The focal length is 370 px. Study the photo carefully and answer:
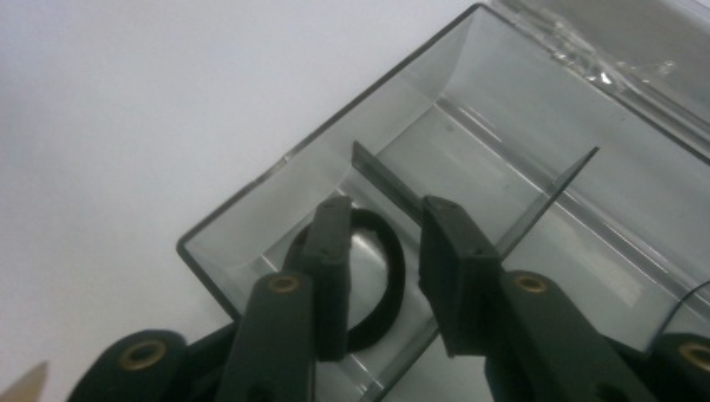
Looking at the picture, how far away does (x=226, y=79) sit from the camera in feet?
0.55

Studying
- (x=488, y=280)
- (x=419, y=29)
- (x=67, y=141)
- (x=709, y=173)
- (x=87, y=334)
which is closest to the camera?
(x=488, y=280)

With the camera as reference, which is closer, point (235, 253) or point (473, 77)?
point (235, 253)

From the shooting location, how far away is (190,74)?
16.8cm

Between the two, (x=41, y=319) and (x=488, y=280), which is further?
(x=41, y=319)

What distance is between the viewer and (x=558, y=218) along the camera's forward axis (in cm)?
13.9

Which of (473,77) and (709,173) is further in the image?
(473,77)

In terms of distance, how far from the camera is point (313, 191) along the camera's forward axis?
0.13 meters

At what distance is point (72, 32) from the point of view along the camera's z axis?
17.7 cm

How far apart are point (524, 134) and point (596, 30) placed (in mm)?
80

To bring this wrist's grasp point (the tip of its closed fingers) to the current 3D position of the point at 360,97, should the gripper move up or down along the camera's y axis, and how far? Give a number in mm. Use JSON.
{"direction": "up", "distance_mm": 37}

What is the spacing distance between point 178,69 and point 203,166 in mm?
54

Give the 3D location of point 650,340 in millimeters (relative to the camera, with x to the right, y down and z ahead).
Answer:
(102, 48, 124)

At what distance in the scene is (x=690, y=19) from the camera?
178 mm

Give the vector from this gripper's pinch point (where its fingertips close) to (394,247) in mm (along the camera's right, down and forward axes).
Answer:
(6, 10, 22)

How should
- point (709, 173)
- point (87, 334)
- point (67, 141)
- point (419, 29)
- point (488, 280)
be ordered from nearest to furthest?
1. point (488, 280)
2. point (709, 173)
3. point (87, 334)
4. point (67, 141)
5. point (419, 29)

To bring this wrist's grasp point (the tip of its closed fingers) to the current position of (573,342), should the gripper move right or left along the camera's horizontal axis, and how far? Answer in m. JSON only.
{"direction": "right", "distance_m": 0.023}

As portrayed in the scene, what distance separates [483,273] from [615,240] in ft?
0.33

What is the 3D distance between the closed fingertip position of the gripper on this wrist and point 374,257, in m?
0.03

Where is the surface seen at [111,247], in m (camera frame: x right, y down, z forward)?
(-0.093, 0.018, 0.138)

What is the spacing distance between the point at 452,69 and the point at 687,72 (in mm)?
117

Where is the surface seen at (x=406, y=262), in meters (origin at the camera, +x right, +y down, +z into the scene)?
(0.019, 0.022, 0.133)

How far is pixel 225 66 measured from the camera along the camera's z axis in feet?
0.56

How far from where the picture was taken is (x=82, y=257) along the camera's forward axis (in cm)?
13.6

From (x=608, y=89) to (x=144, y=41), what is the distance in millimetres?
196

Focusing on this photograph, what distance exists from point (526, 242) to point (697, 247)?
55mm

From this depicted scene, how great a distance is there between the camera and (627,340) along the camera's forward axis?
0.12 m
